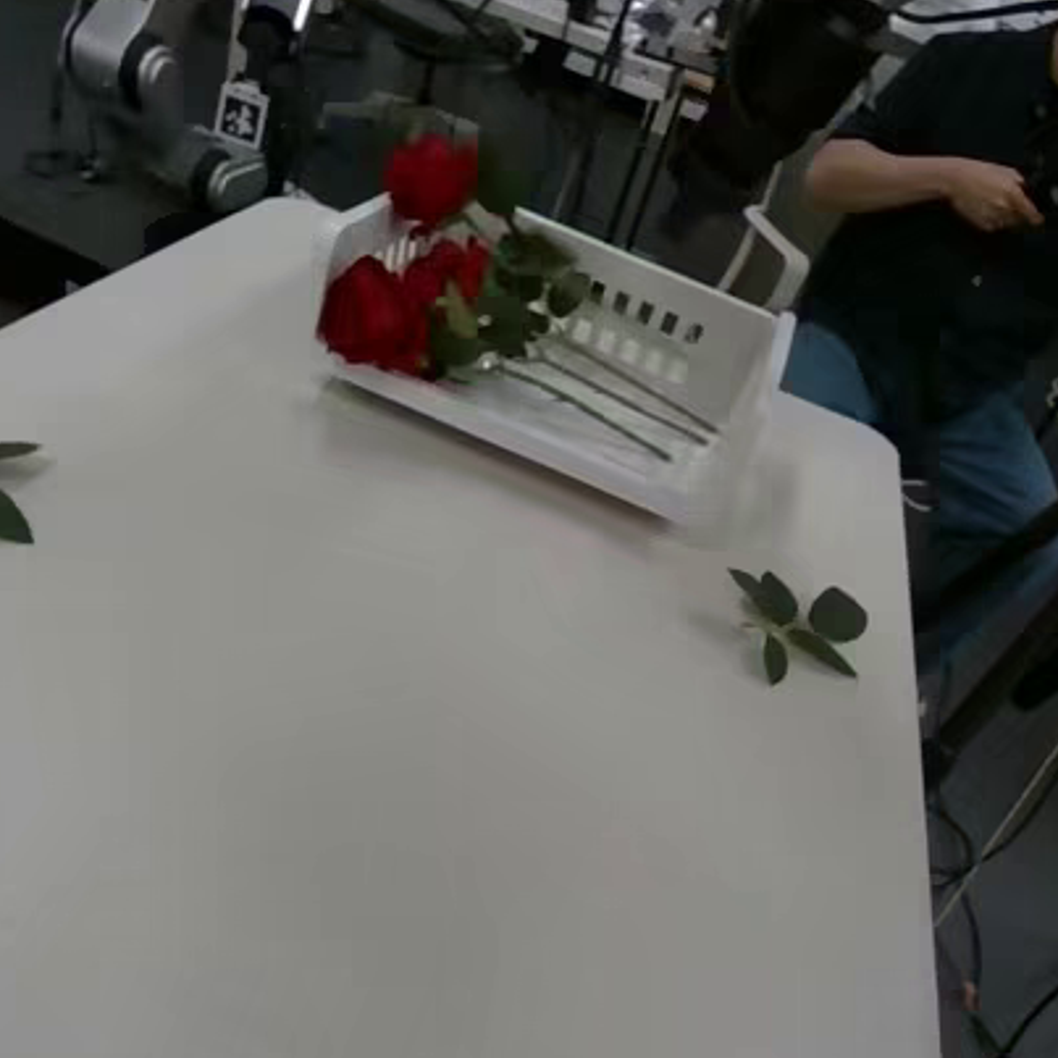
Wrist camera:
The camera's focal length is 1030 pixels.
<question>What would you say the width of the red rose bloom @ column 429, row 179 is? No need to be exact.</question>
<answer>7 cm, roughly.</answer>
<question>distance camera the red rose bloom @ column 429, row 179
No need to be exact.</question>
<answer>It's roughly 82 cm from the lens.</answer>
